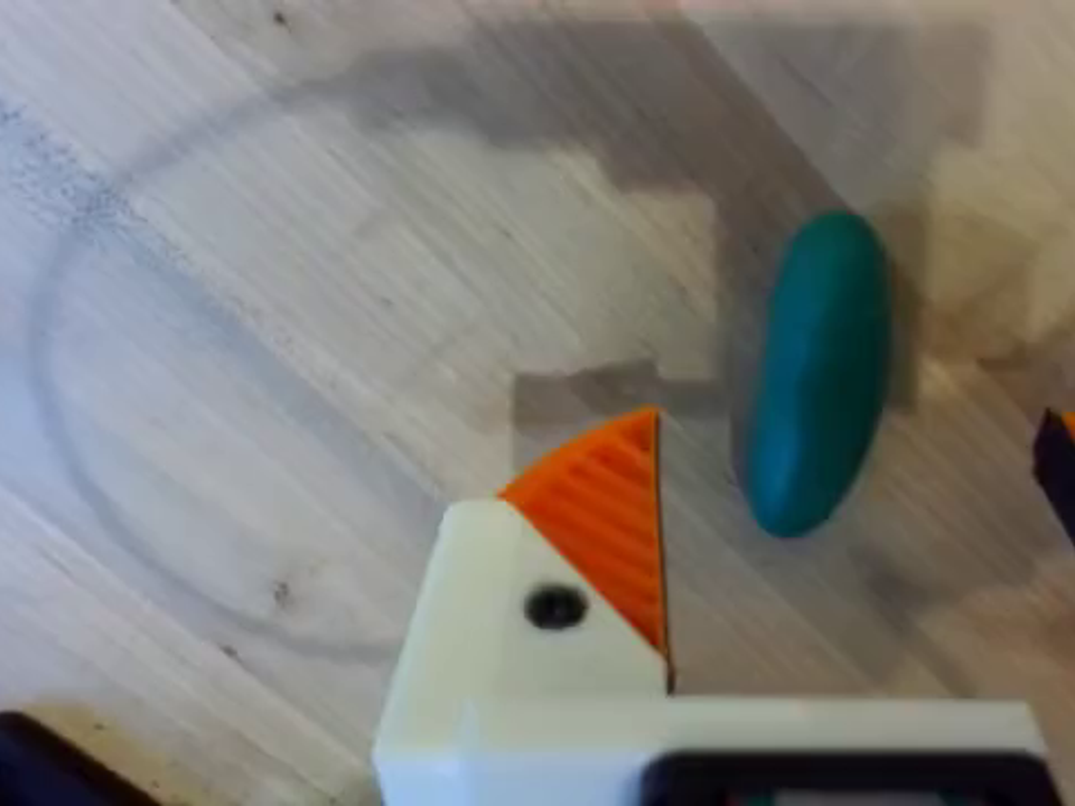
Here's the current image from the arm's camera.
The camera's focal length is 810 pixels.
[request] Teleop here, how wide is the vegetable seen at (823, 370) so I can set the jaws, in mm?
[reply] Looks like 33 mm.
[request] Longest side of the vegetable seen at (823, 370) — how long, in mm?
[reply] It's 87 mm long.
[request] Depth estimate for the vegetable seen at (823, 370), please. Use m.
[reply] The depth is 0.205 m.
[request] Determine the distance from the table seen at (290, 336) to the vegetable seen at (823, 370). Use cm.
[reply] Around 14.5 cm.
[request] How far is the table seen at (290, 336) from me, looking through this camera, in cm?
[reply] The depth is 22.5 cm.
